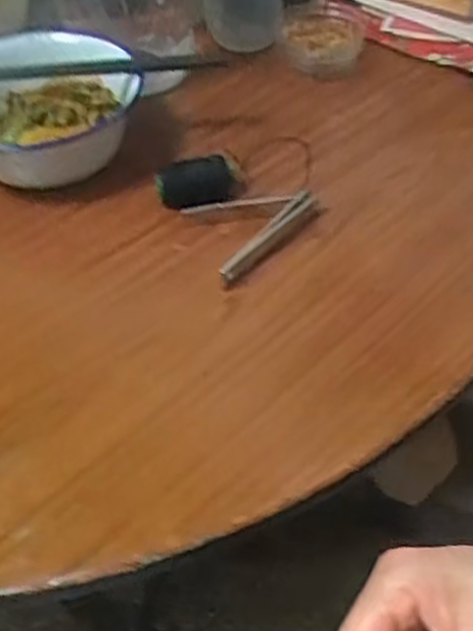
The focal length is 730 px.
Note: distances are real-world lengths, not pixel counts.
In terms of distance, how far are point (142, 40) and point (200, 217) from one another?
209mm

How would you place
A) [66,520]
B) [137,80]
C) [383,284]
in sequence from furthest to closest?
[137,80] → [383,284] → [66,520]

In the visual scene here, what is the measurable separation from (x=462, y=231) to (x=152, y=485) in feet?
0.91

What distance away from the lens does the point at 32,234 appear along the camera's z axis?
0.53 metres

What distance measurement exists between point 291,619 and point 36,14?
2.827 ft

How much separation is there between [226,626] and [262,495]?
78.7 cm

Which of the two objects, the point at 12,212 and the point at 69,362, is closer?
the point at 69,362

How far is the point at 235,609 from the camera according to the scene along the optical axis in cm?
106.9

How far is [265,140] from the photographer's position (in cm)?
61.1

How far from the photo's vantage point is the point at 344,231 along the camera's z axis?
507 millimetres

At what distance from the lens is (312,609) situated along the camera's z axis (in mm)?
1082

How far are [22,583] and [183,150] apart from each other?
1.322ft

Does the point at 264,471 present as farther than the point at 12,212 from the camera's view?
No

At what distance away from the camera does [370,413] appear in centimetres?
39.5

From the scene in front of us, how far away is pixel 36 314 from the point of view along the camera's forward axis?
0.48 m

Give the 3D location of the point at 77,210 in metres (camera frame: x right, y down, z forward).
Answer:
(-0.112, -0.072, 0.540)

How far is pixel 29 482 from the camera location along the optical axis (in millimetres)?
382

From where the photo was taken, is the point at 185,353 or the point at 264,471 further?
the point at 185,353

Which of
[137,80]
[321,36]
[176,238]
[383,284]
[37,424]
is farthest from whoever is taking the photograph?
[321,36]

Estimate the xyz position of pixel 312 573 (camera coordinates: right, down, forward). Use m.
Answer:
(0.118, 0.402, 1.096)

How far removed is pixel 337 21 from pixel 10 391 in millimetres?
460

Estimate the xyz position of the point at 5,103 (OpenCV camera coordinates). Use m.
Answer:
(-0.172, -0.156, 0.587)

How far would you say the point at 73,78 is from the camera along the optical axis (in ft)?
1.96
